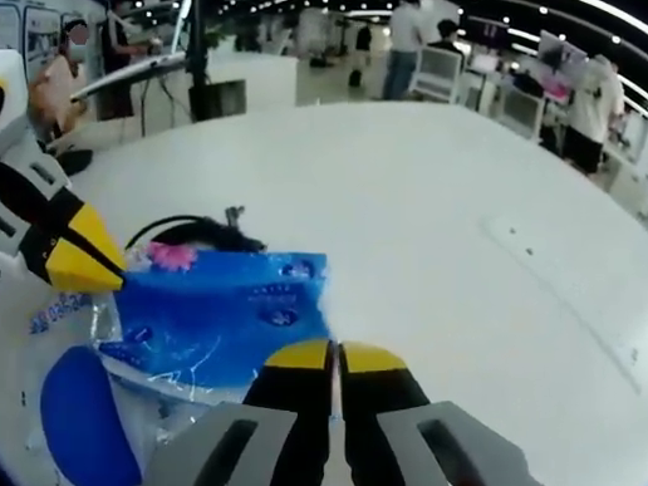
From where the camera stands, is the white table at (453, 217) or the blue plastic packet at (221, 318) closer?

the blue plastic packet

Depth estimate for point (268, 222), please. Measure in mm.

roughly 235 mm

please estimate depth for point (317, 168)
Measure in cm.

roughly 31.6 cm

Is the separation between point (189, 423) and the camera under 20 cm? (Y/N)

Y

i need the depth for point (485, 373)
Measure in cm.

roughly 13.7 cm

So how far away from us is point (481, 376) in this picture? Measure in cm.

roughly 13.6 cm

